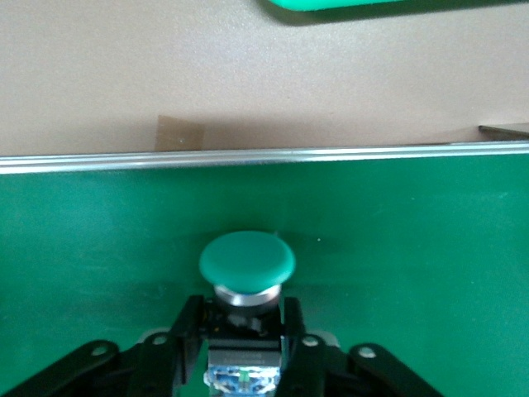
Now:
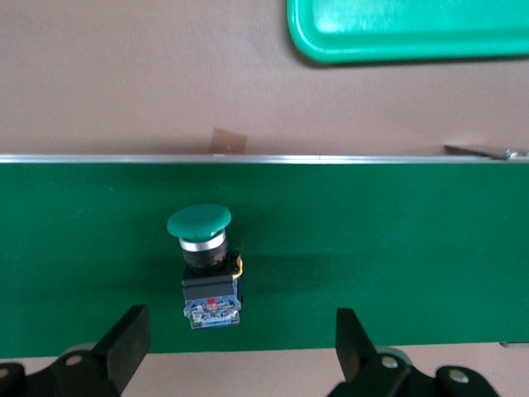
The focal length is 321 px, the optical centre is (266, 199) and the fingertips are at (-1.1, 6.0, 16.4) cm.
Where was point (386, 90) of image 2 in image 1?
[393, 51]
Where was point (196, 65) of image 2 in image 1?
[125, 31]
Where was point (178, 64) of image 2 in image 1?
[102, 31]
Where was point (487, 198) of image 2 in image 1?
out of view
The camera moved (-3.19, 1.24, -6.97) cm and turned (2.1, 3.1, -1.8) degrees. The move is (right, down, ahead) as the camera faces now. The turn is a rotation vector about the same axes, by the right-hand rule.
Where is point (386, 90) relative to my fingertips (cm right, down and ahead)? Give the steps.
Same point in image 1: (393, 51)
Lens distortion: small
With the camera's turn undone = (393, 51) rotated by (-2.1, -3.1, 1.8) degrees = (376, 71)
Disparity in y = 71 − 90 = -19 px
Pixels from centre = 71 − 199 = -128 px
Depth = (focal length × move down − pixels from centre × move ahead) ÷ disparity = (321 × 1.24 − (-128) × (-6.97)) ÷ (-19) = (398.04 − 892.16) ÷ (-19) = -494.12 ÷ (-19) = 26.0 cm
Right of the camera = (x − centre x) × depth ÷ focal length = (386 − 266) × 26.0 ÷ 321 = 9.7 cm
Down from the camera = (y − centre y) × depth ÷ focal length = (90 − 199) × 26.0 ÷ 321 = -8.8 cm
From the fingertips = (right, down, depth) − fingertips = (9.7, -8.8, 26.0) − (-1.1, 6.0, 16.4) = (10.8, -14.8, 9.6) cm
Between the fingers? no
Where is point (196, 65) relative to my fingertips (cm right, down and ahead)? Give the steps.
Same point in image 1: (125, 31)
Lens distortion: small
With the camera's turn undone = (125, 31) rotated by (-2.1, -3.1, 1.8) degrees = (112, 37)
Disparity in x = 112 − 196 = -84 px
Pixels from centre = 112 − 266 = -154 px
Depth = (focal length × move right − pixels from centre × move ahead) ÷ disparity = (321 × (-3.19) − (-154) × (-6.97)) ÷ (-84) = (-1023.99 − 1073.38) ÷ (-84) = -2097.37 ÷ (-84) = 25.0 cm
Right of the camera = (x − centre x) × depth ÷ focal length = (196 − 266) × 25.0 ÷ 321 = -5.5 cm
Down from the camera = (y − centre y) × depth ÷ focal length = (65 − 199) × 25.0 ÷ 321 = -10.4 cm
From the fingertips = (right, down, depth) − fingertips = (-5.5, -10.4, 25.0) − (-1.1, 6.0, 16.4) = (-4.4, -16.4, 8.6) cm
Between the fingers? no
